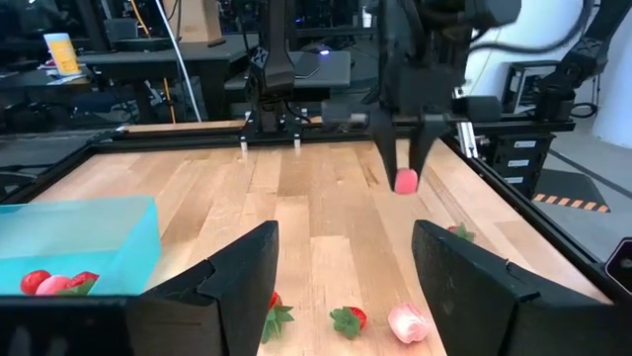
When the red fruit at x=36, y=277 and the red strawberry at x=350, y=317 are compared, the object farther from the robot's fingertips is the red fruit.
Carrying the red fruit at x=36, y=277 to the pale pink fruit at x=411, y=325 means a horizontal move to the right in the frame.
